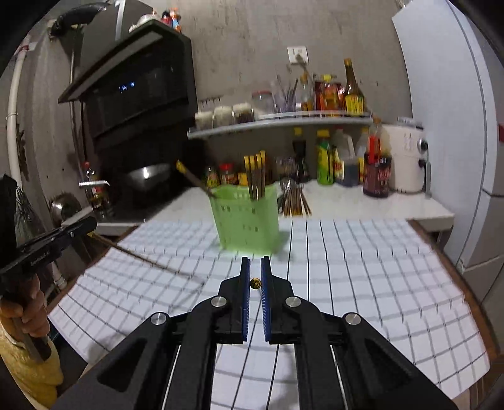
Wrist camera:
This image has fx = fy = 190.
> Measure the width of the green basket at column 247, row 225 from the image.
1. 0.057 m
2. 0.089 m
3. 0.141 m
3.
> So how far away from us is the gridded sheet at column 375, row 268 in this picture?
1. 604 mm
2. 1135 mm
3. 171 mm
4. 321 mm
4.
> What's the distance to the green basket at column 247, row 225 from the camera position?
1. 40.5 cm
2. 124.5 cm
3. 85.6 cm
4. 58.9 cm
1.
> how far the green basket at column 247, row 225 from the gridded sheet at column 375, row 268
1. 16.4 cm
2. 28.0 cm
2.
